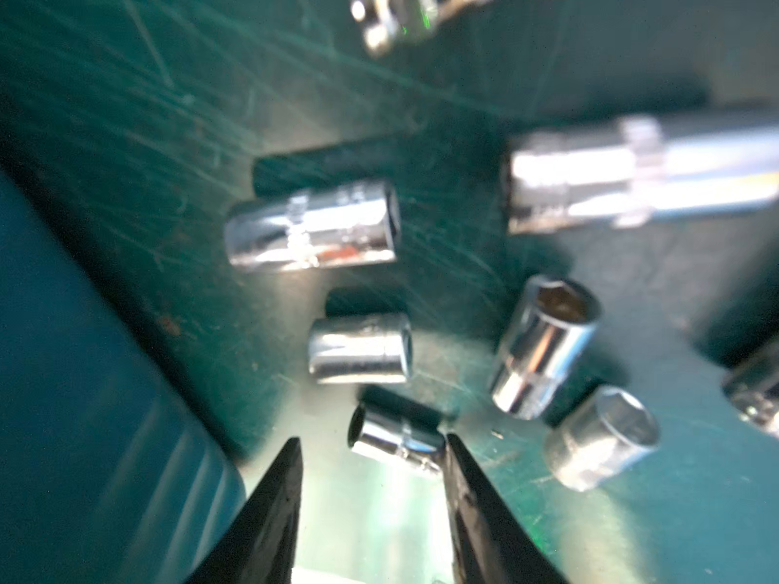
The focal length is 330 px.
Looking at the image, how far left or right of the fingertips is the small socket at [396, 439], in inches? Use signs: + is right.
0.3
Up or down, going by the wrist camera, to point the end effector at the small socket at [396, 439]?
up
